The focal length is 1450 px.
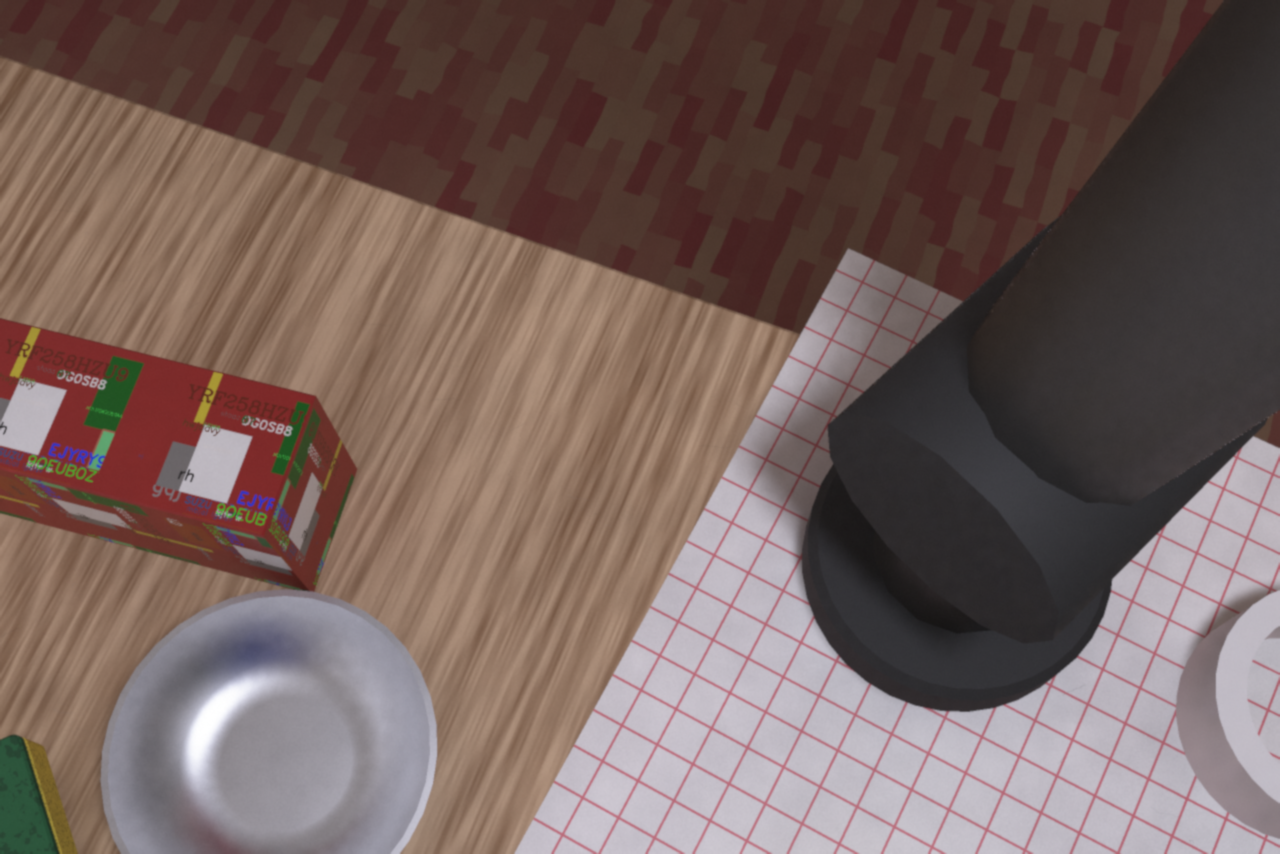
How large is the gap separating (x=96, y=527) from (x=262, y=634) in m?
0.09

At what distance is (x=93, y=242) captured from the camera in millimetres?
725

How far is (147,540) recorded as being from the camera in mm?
641

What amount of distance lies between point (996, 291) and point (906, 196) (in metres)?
1.21

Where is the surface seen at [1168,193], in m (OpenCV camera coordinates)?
(0.112, -0.049, 0.306)

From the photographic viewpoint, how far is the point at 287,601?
626mm

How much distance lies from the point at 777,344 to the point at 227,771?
31.8 centimetres

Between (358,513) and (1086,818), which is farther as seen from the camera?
(358,513)

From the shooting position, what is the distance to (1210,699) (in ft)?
1.95

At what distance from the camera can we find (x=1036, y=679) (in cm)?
60.7

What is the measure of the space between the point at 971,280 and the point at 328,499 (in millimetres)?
1112

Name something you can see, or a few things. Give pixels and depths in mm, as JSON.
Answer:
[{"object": "bowl", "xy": [271, 734], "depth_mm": 632}]

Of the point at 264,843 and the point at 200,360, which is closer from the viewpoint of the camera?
the point at 264,843

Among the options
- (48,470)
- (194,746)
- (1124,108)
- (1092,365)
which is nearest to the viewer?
(1092,365)

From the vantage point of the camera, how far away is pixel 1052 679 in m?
0.64

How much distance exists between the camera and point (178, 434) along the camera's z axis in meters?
0.59

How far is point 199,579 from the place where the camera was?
662 mm

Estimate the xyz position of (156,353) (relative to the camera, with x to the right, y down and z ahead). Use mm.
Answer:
(-234, -36, 703)
